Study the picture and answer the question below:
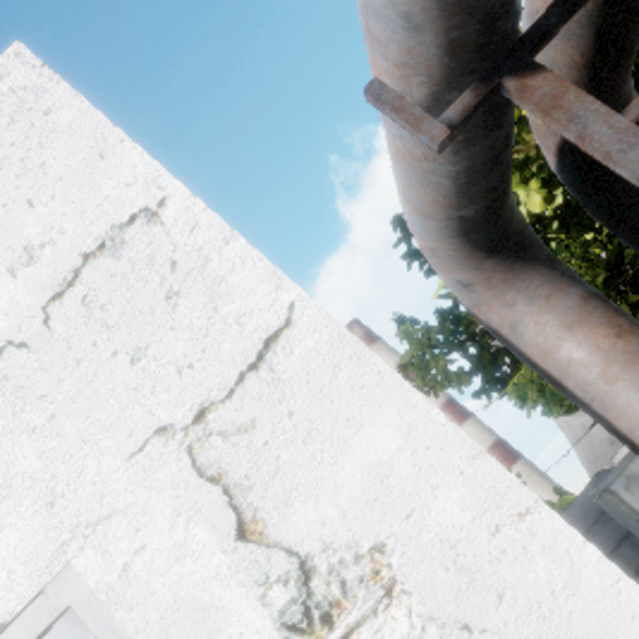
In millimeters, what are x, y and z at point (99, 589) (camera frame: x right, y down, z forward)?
(-1107, 1377, 3769)

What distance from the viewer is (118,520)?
388 centimetres

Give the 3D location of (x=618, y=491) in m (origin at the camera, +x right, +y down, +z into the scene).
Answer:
(8.13, 4.76, 20.27)

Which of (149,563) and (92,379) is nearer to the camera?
(149,563)

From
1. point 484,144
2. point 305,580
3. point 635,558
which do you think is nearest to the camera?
point 484,144

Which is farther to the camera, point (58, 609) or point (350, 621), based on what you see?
point (58, 609)

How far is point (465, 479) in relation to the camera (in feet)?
11.8

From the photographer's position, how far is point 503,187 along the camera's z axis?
12.5 feet

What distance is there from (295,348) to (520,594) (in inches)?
64.6

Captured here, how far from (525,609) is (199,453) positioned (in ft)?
5.78

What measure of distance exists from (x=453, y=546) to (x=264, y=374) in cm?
130

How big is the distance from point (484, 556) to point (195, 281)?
2115 millimetres

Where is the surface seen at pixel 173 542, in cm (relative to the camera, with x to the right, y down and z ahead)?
(-73, 113, 378)

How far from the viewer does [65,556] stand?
3.87 metres

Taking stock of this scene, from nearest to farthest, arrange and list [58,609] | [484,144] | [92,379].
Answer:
[484,144] < [58,609] < [92,379]

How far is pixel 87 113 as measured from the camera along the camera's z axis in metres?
4.84

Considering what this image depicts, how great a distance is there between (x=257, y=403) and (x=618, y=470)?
18.9 meters

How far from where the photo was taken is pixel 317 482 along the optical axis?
373 cm

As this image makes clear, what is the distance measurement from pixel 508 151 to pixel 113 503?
2.61m

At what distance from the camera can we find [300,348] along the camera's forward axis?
4.00m

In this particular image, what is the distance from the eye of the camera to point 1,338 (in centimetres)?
441

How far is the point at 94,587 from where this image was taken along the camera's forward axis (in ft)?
12.4
